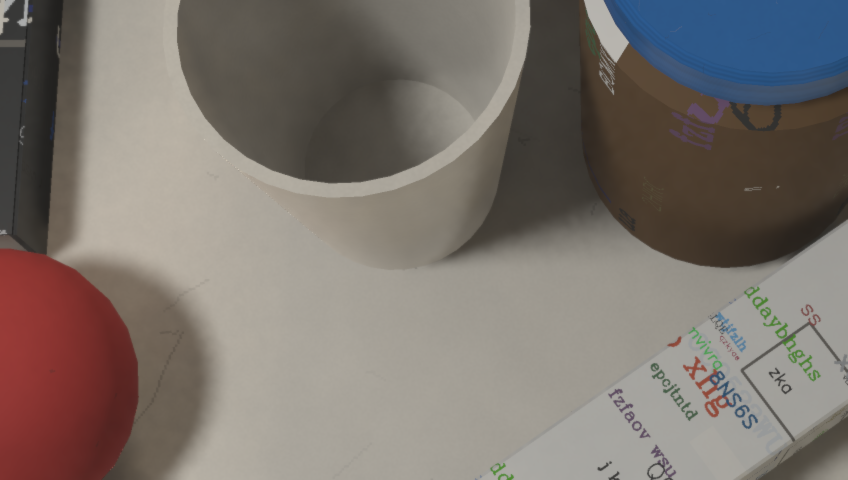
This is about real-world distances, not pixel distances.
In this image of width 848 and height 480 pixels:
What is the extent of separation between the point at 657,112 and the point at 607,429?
8.7cm

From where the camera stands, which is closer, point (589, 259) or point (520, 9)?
point (520, 9)

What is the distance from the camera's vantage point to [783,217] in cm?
43.2

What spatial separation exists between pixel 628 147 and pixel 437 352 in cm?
9.3

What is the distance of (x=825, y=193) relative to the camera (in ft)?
1.399

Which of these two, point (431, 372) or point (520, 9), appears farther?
point (431, 372)

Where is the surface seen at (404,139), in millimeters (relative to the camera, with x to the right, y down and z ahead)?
(-5, -26, 491)

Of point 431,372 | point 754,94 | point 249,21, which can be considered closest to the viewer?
point 754,94

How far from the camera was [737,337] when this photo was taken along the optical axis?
0.433 metres

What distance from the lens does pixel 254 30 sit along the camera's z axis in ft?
1.433

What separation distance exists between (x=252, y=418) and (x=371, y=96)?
0.090 meters

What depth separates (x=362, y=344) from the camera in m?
0.482

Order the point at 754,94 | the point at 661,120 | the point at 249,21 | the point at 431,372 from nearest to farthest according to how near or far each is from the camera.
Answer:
the point at 754,94
the point at 661,120
the point at 249,21
the point at 431,372

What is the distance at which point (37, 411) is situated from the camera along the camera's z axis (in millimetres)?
426

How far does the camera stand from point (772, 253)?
0.465 meters

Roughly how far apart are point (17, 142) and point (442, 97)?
0.363ft

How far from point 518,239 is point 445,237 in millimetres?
33

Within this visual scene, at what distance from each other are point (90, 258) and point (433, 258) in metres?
0.092

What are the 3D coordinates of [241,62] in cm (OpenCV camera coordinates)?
(-4.3, -4.1, 43.6)

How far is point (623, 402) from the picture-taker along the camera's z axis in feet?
1.415

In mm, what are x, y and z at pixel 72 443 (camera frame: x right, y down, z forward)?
(-81, 47, 433)

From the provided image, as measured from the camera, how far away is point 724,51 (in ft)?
1.148
